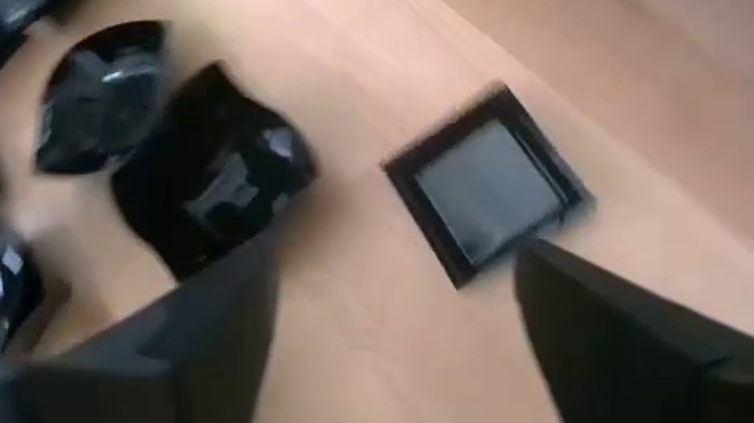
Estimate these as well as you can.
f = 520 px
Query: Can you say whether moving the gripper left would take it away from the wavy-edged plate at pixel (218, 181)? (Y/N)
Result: N.
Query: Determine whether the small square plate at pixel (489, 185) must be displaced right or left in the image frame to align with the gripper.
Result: Left.
